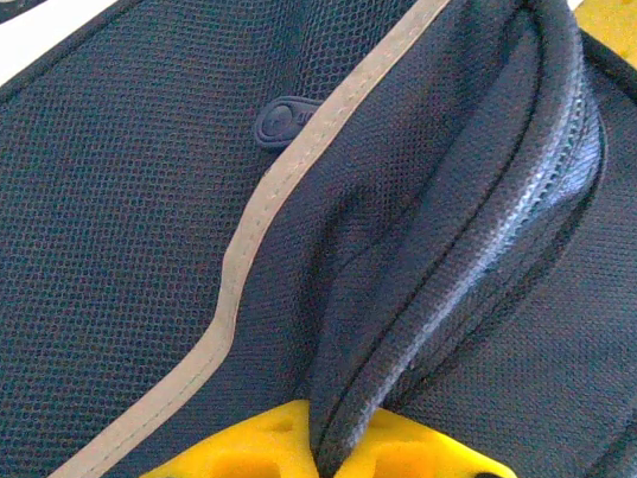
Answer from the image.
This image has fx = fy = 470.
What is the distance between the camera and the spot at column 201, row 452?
6.9 cm.
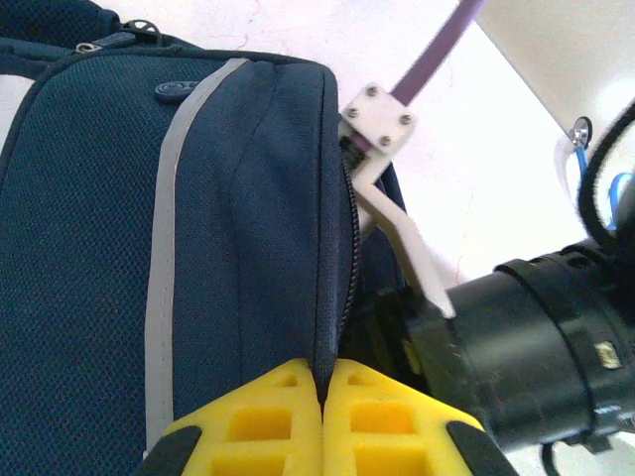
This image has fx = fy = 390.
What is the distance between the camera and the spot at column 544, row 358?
11.7 cm.
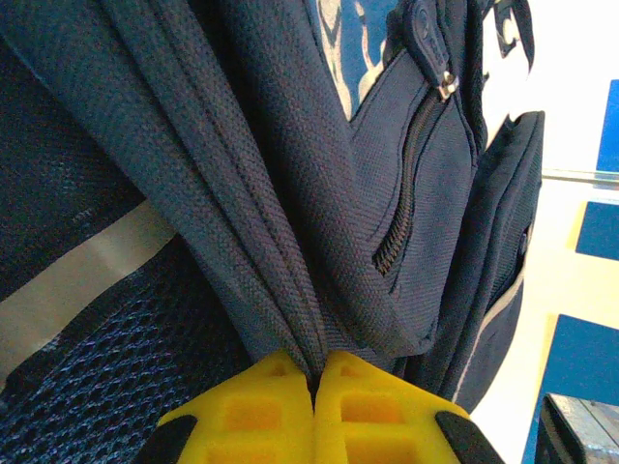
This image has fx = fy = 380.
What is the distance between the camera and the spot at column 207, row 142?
6.8 cm.
